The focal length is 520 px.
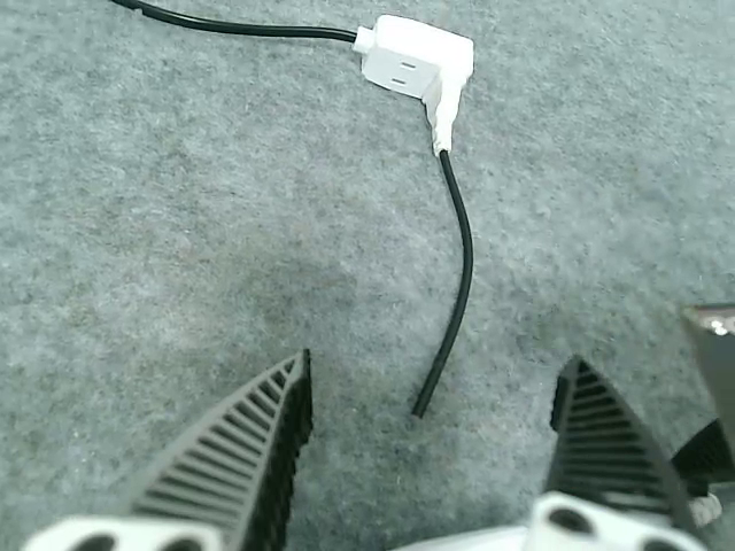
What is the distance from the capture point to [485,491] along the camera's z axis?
179 millimetres

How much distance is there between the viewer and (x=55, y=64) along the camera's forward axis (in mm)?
199

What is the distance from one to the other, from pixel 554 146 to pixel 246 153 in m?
0.173

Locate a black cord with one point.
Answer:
(466, 270)

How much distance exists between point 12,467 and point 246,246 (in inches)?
3.76

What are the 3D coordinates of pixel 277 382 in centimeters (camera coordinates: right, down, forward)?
(-1.8, 2.2, 10.6)

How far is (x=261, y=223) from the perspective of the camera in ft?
0.645

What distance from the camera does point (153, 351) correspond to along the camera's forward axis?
162 millimetres

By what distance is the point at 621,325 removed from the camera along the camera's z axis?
241 millimetres

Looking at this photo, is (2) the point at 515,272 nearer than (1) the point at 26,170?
No

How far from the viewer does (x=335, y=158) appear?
22.6cm

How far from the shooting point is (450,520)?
170 mm

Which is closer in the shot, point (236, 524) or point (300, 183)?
point (236, 524)

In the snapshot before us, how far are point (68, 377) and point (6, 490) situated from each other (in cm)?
3.2

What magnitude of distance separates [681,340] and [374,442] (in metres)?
0.170

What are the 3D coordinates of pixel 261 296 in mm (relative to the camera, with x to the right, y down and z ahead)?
(-37, 7, 183)

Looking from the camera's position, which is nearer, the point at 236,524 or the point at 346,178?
the point at 236,524

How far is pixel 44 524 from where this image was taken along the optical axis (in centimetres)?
13.2
